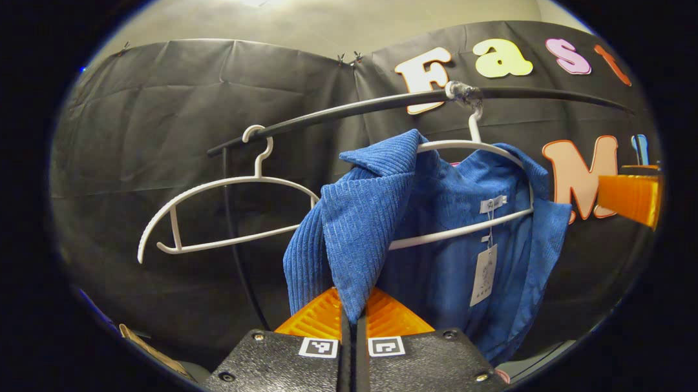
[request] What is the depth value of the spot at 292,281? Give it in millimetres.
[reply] 123 millimetres
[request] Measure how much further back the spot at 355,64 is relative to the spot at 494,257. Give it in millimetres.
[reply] 692 millimetres
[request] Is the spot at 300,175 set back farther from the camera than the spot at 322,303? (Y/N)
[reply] Y
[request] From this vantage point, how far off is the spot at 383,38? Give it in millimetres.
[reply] 771 millimetres
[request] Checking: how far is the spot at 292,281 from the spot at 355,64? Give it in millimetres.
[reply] 1142 millimetres
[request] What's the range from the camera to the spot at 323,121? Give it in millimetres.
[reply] 225 millimetres
